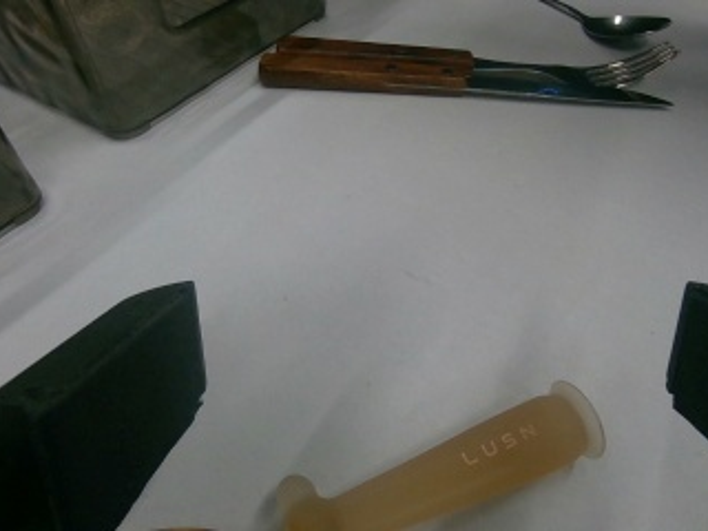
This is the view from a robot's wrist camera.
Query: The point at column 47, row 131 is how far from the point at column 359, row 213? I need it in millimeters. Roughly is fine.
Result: 136 mm
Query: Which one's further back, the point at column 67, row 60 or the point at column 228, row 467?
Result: The point at column 67, row 60
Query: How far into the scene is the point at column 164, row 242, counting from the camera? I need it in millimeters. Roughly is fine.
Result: 172 mm
